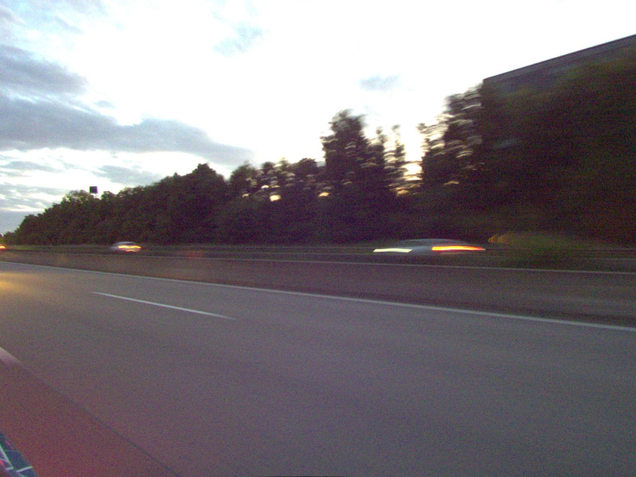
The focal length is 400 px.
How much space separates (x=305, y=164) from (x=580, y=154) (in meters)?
32.1

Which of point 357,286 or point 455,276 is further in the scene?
point 357,286

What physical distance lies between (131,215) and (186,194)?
25101 mm

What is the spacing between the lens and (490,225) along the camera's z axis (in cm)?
3305

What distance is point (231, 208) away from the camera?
56.2m

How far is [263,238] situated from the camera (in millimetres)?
49322

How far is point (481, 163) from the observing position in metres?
36.1

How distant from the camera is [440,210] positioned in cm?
3548

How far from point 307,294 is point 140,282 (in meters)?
8.05

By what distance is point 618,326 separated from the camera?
6.65 meters

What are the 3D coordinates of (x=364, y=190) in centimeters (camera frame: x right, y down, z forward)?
(504, -505, 4342)

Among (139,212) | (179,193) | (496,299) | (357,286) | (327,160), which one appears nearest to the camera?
(496,299)

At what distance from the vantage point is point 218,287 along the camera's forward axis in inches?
530

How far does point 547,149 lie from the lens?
3439 centimetres

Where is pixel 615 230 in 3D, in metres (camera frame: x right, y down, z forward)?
(19.28, -0.52, 26.33)

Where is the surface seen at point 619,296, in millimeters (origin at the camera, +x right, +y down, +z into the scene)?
(5429, 1009, 7307)

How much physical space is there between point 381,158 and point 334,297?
1381 inches

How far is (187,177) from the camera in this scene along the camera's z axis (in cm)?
6222

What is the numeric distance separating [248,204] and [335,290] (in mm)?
45201

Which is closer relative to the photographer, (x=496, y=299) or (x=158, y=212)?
(x=496, y=299)

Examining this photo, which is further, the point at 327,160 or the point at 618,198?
the point at 327,160

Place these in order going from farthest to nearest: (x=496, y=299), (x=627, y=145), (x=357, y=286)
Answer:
(x=627, y=145), (x=357, y=286), (x=496, y=299)

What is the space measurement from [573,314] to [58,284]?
55.6 feet
